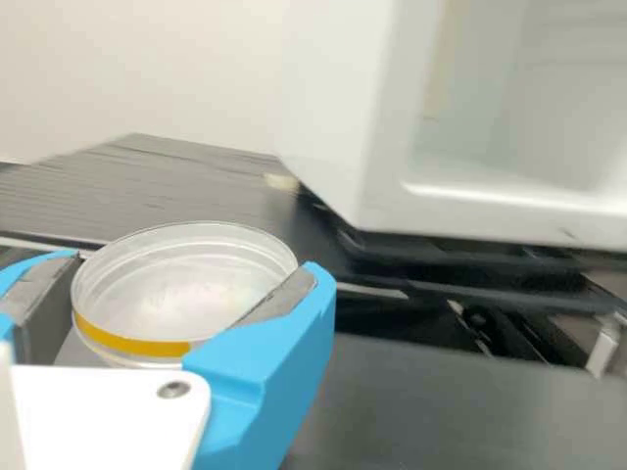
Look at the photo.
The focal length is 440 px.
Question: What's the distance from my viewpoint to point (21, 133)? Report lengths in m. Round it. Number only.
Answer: 0.98

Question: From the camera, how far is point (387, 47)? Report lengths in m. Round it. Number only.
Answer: 0.30

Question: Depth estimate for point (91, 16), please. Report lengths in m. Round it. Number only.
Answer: 0.90

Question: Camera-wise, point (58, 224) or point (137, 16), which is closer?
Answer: point (58, 224)

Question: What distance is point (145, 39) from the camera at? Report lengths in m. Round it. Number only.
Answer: 0.92

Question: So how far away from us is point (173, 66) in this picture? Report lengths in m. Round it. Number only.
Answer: 0.94

